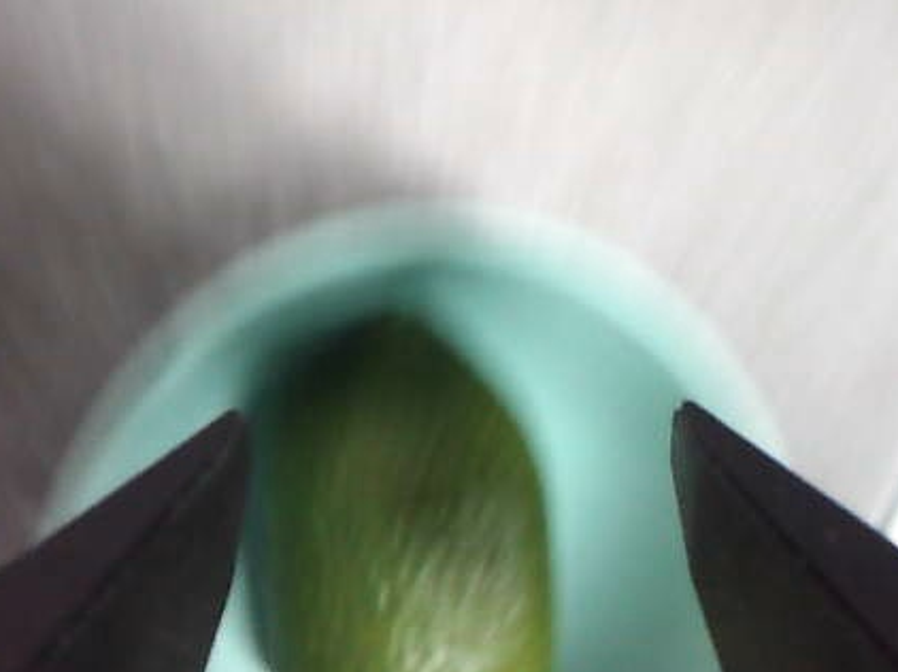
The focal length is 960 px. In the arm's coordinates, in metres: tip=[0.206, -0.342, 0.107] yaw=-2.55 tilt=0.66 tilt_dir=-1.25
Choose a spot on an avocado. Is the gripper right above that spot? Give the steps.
Avocado: at (403, 568)
Going straight down, the gripper lands at: (427, 444)
Error right in the picture: about -0.004 m
Error up in the picture: about -0.018 m
Picture right, in the arm's axes = (cos(yaw), sin(yaw)) = (cos(-2.55), sin(-2.55)) = (-0.830, -0.558)
Picture up, in the arm's axes = (-sin(yaw), cos(yaw)) = (0.558, -0.830)
Move = error right * picture right + error up * picture up = -0.004 * (-0.830, -0.558) + (-0.018) * (0.558, -0.830) = (-0.007, 0.017) m
Goal = tip + move = (0.206, -0.342) + (-0.007, 0.017) = (0.199, -0.325) m
Length of the move = sqrt((-0.007)^2 + 0.017^2) = 0.018 m
Lined up (within 0.02 m)? 0.018 < 0.02, so yes
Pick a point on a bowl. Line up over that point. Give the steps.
Bowl: at (588, 349)
Going straight down, the gripper lands at: (427, 444)
Error right in the picture: about 0.037 m
Error up in the picture: about 0.020 m
Picture right, in the arm's axes = (cos(yaw), sin(yaw)) = (cos(-2.55), sin(-2.55)) = (-0.830, -0.558)
Picture up, in the arm's axes = (-sin(yaw), cos(yaw)) = (0.558, -0.830)
Move = error right * picture right + error up * picture up = 0.037 * (-0.830, -0.558) + 0.020 * (0.558, -0.830) = (-0.020, -0.037) m
Goal = tip + move = (0.206, -0.342) + (-0.020, -0.037) = (0.186, -0.379) m
Length of the move = sqrt((-0.020)^2 + (-0.037)^2) = 0.042 m
Lined up already (within 0.02 m)? 0.042 >= 0.02, so no
